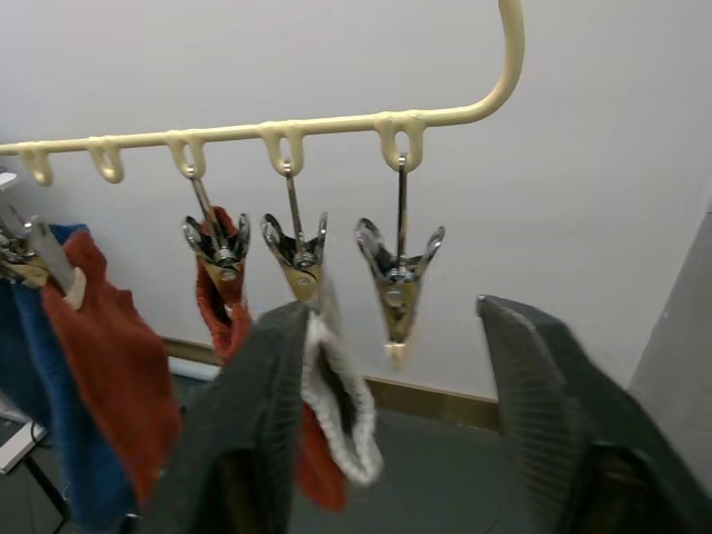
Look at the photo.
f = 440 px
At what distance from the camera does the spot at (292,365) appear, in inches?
3.0 inches
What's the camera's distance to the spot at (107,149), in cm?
22.9 centimeters
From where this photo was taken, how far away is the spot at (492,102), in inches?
7.1 inches
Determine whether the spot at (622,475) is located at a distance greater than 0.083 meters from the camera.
No
